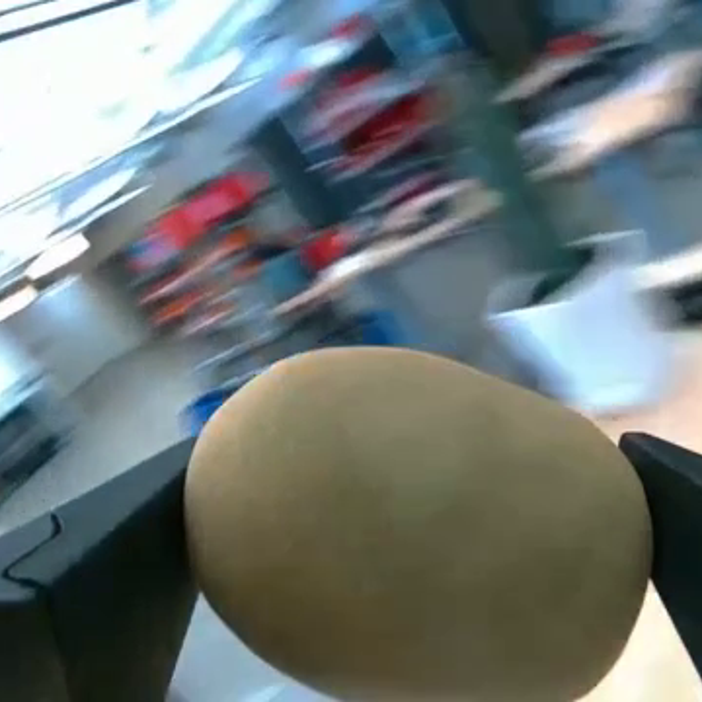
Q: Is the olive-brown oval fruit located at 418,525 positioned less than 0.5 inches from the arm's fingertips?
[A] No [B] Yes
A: [A] No
